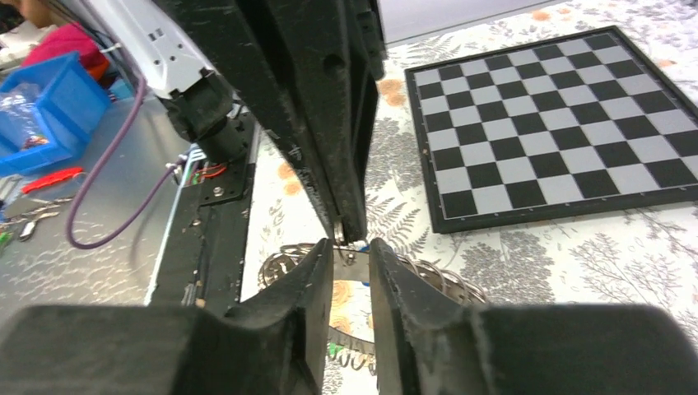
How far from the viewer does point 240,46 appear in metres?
0.11

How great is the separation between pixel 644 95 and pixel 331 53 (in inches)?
19.18

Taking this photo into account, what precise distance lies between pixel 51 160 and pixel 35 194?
0.225 feet

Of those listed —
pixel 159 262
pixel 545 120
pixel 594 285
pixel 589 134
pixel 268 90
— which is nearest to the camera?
pixel 268 90

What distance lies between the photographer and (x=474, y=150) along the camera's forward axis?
17.37 inches

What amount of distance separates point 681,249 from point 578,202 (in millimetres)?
95

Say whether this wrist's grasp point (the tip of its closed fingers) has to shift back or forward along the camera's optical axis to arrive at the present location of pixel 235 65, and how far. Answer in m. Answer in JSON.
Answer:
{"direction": "back", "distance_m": 0.031}

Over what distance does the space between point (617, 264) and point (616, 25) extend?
1.287 ft

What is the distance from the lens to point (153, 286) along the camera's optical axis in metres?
0.45

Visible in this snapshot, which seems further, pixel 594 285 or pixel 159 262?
pixel 159 262

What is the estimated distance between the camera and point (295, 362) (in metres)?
0.08

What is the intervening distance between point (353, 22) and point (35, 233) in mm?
694

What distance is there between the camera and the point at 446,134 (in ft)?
1.54

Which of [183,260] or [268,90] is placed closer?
[268,90]

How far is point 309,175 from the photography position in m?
0.14

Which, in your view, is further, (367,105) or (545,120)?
(545,120)

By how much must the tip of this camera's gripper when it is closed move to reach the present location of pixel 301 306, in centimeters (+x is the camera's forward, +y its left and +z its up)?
(-6.5, 1.1, -0.7)

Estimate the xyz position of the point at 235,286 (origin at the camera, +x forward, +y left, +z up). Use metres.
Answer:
(0.426, 0.140, -0.102)

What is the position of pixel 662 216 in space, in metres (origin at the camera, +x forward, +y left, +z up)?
(0.358, -0.315, -0.016)

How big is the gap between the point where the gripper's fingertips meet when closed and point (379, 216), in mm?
293

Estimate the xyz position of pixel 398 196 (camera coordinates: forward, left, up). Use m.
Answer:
(0.452, -0.059, 0.007)

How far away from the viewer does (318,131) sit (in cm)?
13.4

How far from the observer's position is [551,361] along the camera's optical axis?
0.100 feet

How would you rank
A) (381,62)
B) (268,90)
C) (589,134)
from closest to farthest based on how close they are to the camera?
(268,90) → (381,62) → (589,134)

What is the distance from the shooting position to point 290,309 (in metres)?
0.08

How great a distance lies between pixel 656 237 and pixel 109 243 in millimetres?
682

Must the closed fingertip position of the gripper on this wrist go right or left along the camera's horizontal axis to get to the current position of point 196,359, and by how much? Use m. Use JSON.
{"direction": "left", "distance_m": 0.016}
